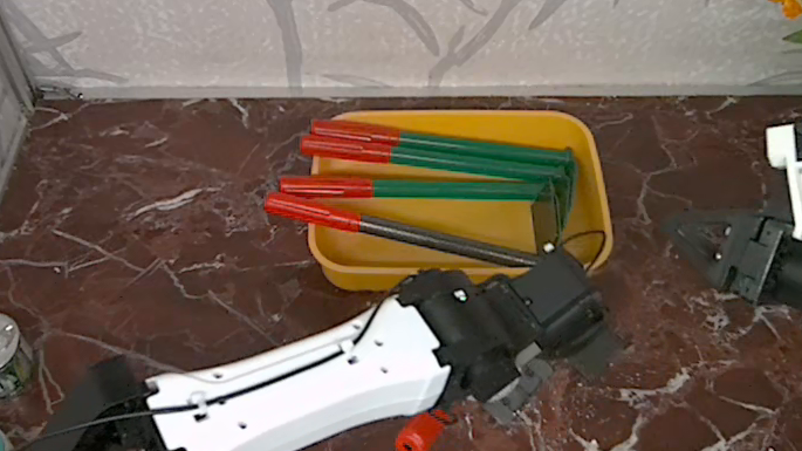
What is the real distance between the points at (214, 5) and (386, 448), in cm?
62.1
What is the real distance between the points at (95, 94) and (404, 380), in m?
0.89
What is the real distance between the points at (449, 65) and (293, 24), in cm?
23.0
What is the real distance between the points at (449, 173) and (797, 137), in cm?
48.7
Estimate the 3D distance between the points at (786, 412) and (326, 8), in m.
0.75
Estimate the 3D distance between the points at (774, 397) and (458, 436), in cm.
35.2
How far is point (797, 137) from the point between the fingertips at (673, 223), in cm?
12.3
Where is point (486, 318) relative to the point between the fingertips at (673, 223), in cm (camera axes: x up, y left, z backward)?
-5.2, 17.6, 16.6
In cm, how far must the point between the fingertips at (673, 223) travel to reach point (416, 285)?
27.6
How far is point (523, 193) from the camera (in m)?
1.10
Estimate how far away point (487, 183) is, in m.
1.11
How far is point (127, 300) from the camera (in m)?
1.02
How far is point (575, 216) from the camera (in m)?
1.07
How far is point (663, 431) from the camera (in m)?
0.92
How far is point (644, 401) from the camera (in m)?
0.94
